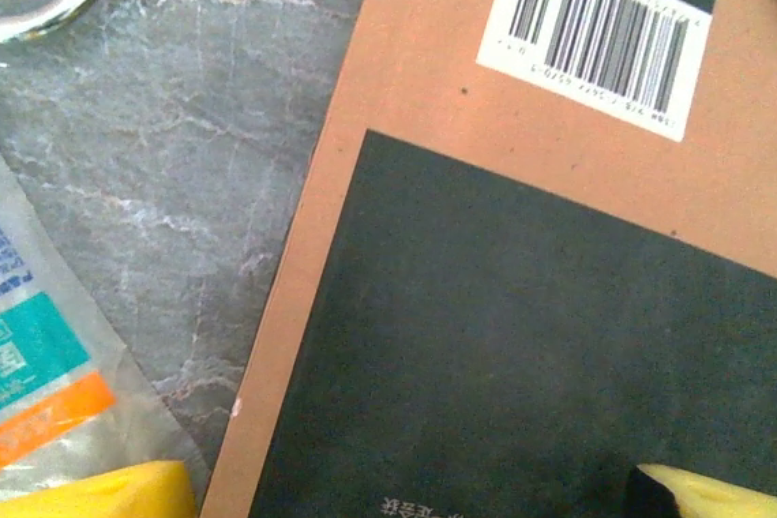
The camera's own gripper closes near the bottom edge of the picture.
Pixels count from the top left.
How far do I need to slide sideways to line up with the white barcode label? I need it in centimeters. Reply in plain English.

Around 3.7 centimetres right.

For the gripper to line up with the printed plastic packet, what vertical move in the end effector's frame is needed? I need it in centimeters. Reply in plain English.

It's 2.3 centimetres up.

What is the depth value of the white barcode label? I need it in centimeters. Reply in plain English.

About 10.4 centimetres from the camera.

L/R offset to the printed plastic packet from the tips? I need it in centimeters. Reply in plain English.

Probably 6.4 centimetres left.

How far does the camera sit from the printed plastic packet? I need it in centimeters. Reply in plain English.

It's roughly 8.8 centimetres from the lens.

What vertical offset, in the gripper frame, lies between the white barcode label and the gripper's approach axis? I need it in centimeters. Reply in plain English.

Looks like 7.2 centimetres up.

